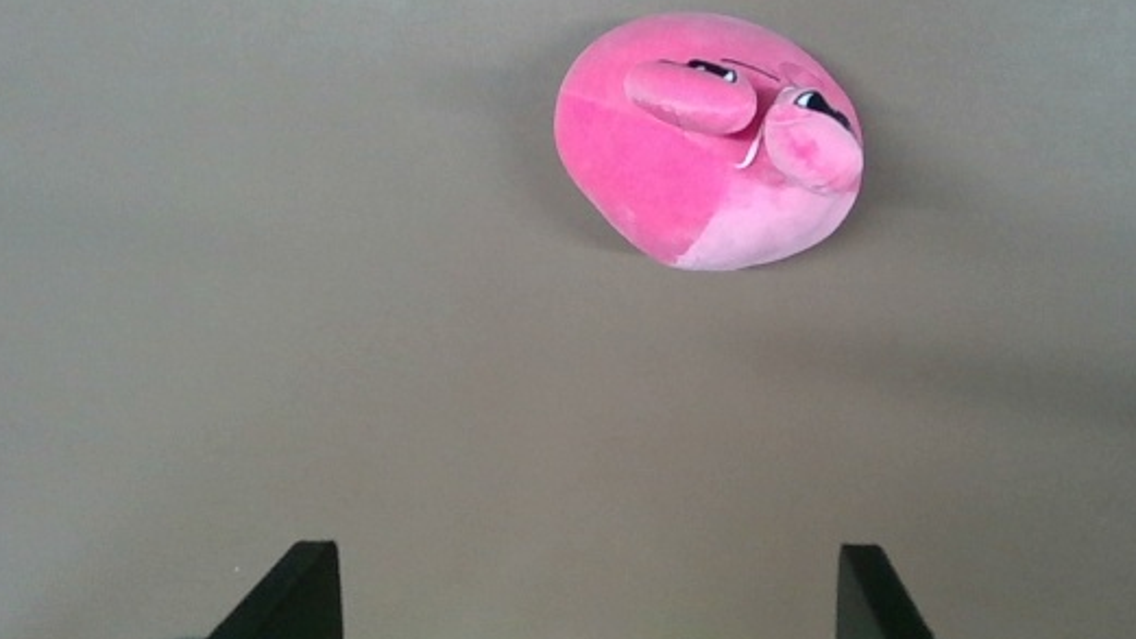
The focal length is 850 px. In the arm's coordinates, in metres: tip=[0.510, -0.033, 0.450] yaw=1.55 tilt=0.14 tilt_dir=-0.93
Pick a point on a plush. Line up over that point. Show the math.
Plush: pixel (711, 140)
Where the gripper would land: (696, 260)
Error right in the image: about 0.015 m
Error up in the image: about 0.084 m
Image right, in the arm's axes = (cos(yaw), sin(yaw)) = (cos(1.55), sin(1.55)) = (0.021, 1.000)
Image up, in the arm's axes = (-sin(yaw), cos(yaw)) = (-1.000, 0.021)
Move = error right * image right + error up * image up = 0.015 * (0.021, 1.000) + 0.084 * (-1.000, 0.021) = (-0.084, 0.017) m
Goal = tip + move = (0.510, -0.033) + (-0.084, 0.017) = (0.426, -0.016) m
Distance to move = sqrt((-0.084)^2 + 0.017^2) = 0.086 m
Lined up before the move (within 0.02 m)? 0.086 >= 0.02, so no
